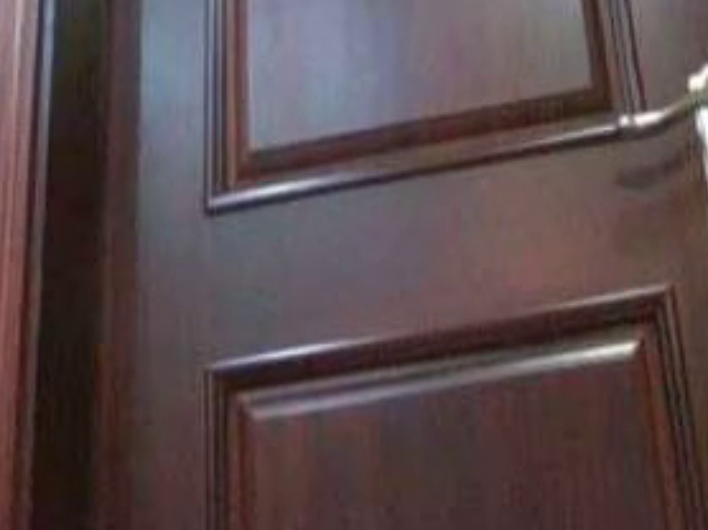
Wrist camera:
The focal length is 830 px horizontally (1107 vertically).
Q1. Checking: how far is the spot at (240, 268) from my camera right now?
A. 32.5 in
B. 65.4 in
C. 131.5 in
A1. A.

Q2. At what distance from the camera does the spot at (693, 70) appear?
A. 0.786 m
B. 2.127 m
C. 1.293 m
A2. A.

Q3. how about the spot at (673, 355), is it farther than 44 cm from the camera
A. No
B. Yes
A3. B.

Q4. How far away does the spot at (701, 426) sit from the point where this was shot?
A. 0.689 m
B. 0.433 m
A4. A.

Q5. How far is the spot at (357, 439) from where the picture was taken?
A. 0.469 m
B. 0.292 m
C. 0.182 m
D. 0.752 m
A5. D.

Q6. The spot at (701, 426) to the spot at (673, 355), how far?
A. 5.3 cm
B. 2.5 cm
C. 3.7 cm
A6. A.

